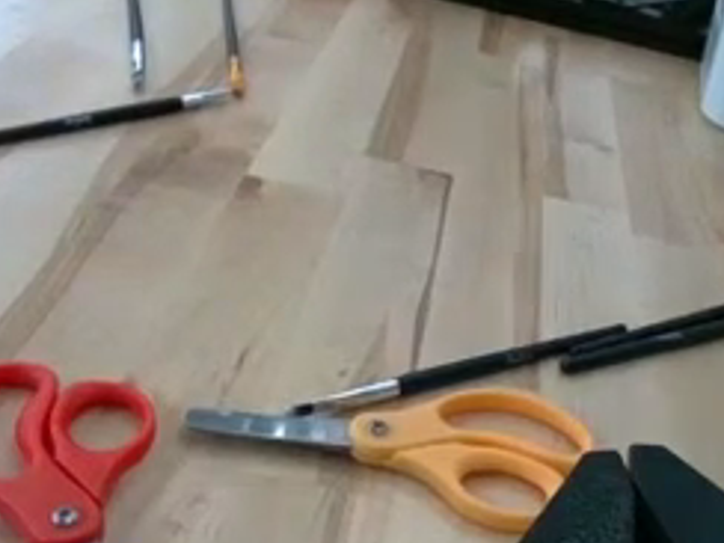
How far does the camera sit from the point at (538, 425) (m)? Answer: 0.306
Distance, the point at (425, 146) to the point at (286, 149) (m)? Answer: 0.070
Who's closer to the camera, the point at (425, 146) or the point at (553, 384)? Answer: point at (553, 384)
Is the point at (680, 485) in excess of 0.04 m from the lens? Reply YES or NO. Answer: YES
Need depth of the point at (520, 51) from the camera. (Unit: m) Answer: 0.640
